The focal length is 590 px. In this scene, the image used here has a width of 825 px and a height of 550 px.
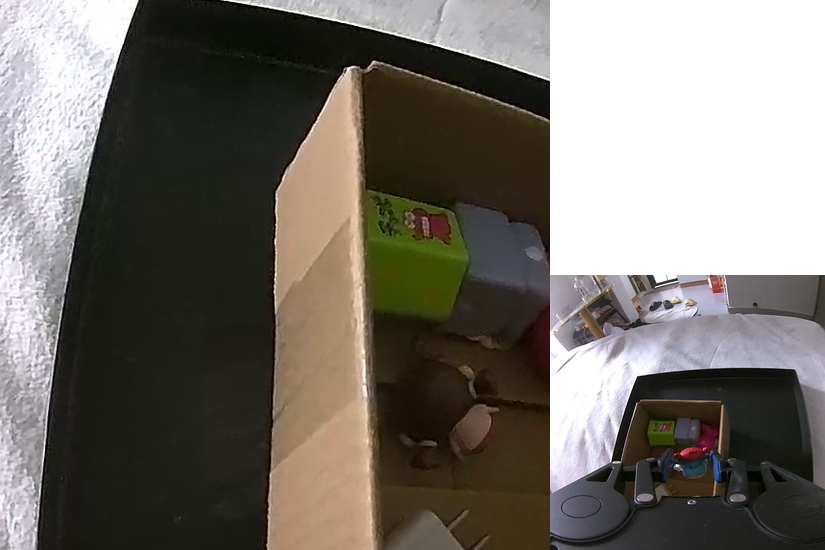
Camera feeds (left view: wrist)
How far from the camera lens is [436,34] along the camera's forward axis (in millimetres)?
377

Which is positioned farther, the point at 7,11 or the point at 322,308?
the point at 7,11

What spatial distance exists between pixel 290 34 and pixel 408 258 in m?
0.17

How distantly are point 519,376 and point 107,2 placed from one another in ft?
1.00

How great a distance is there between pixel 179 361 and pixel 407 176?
4.57 inches

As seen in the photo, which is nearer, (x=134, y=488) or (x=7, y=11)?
(x=134, y=488)

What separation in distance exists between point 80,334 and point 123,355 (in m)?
0.02

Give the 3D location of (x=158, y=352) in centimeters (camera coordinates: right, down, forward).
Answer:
(-4.6, 2.9, 23.9)

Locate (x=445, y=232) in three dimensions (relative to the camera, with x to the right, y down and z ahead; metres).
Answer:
(0.064, -0.017, 0.233)

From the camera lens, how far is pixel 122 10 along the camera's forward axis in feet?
1.11

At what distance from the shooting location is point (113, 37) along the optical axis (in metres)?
0.33

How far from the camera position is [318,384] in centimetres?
17.9

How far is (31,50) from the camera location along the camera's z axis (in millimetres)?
311

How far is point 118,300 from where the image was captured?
0.809 ft

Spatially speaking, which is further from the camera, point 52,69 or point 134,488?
point 52,69

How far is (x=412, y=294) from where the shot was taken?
9.34 inches

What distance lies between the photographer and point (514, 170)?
0.792 ft

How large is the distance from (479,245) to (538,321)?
4.4 cm

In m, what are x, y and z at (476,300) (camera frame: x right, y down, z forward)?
(0.080, 0.009, 0.240)

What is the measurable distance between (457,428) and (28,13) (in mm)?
322

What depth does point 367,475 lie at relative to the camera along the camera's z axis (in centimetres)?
13.9
